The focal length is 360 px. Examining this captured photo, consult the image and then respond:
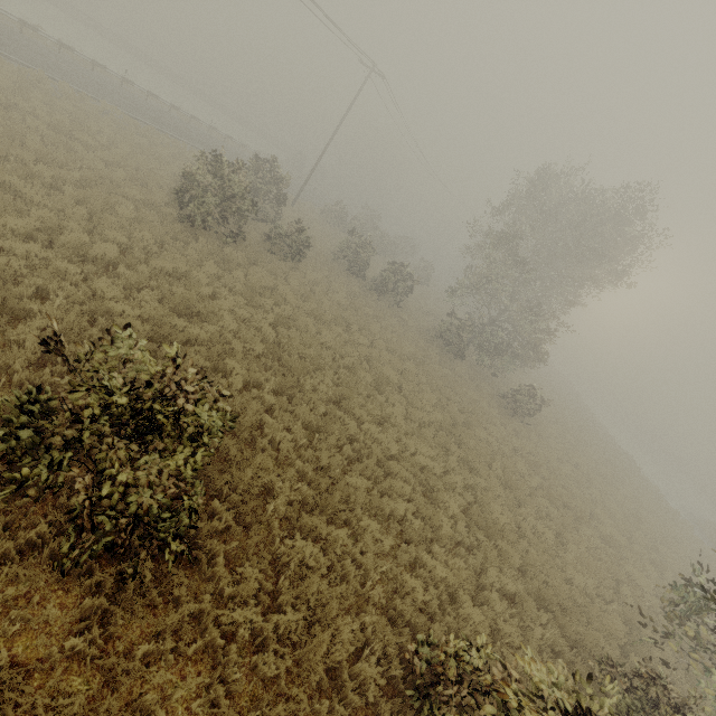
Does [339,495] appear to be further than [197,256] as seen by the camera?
No

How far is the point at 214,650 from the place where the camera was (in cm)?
487

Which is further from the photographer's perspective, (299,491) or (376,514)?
(376,514)

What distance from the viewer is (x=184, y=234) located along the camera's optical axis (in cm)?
1348

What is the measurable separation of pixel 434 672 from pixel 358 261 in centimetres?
2139

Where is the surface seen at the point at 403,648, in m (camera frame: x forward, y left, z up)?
(6.26, -0.79, -5.07)

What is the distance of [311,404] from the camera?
32.6 ft

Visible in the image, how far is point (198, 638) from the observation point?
4.87 meters

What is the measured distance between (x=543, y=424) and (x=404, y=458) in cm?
1764

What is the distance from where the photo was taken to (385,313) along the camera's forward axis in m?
22.1

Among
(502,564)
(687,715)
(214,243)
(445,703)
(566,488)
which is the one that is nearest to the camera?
(445,703)

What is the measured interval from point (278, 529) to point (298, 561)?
0.68 metres

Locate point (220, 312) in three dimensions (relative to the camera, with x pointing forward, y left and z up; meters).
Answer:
(10.63, 4.07, 1.35)

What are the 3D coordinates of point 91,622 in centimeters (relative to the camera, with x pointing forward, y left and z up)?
(426, 318, -315)

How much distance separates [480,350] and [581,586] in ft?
48.1

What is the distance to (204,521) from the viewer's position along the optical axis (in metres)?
5.79

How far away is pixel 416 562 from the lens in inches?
323

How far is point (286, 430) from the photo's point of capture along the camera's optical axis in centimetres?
916

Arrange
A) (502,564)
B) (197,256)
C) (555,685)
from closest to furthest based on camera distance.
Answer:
(555,685) < (502,564) < (197,256)

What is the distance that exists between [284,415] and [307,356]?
11.8 ft

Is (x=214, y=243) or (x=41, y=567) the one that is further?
(x=214, y=243)
